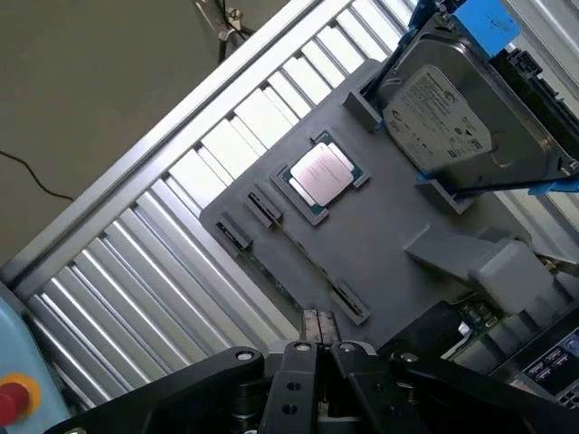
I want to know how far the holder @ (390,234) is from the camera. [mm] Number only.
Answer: 311
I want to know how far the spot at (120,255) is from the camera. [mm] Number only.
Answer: 325
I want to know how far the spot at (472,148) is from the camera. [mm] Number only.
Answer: 211
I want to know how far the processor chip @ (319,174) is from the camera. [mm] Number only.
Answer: 295
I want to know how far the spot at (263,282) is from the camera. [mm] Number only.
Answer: 319
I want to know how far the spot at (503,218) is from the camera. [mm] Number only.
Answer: 309
